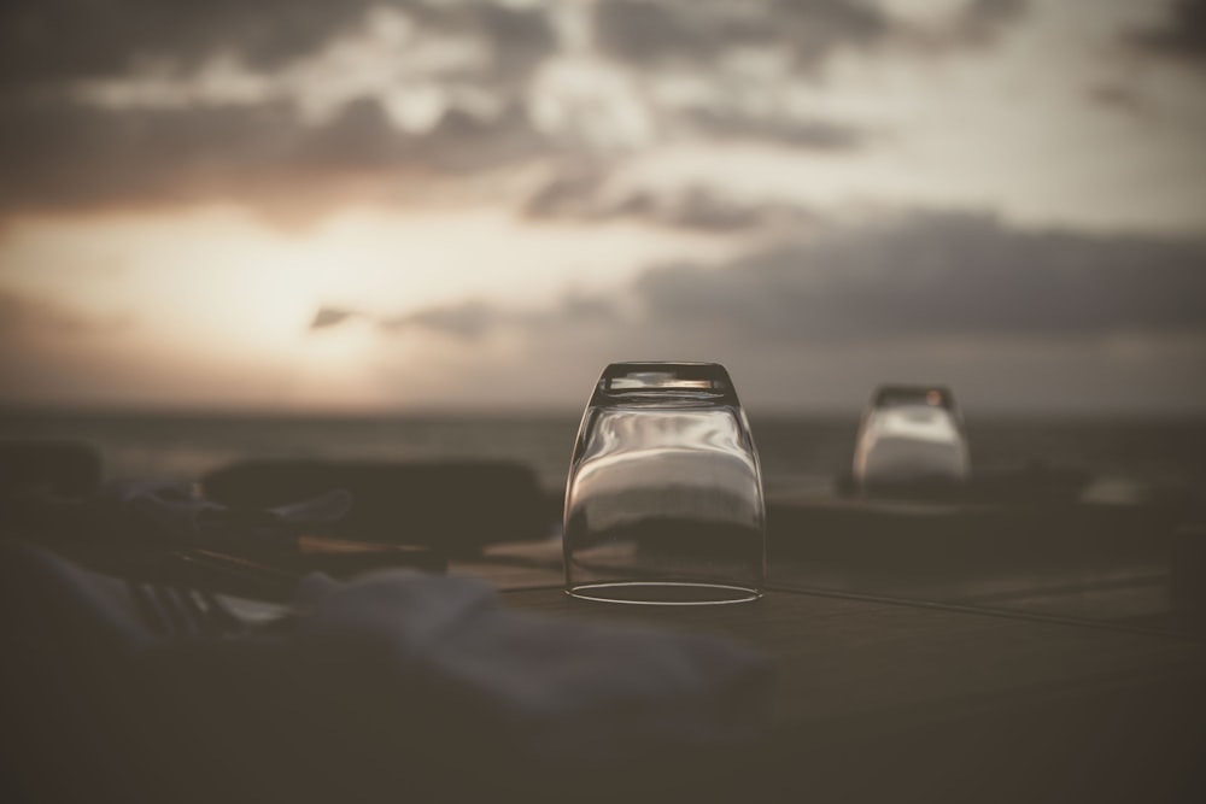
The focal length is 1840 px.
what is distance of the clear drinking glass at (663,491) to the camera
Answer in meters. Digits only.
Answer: 0.860
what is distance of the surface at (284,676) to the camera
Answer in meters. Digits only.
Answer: 0.626
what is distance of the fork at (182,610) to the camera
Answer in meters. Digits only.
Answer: 0.723
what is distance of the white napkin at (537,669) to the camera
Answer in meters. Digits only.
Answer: 0.606
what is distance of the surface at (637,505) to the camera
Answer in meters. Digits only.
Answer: 0.866
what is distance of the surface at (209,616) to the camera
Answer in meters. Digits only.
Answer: 0.726
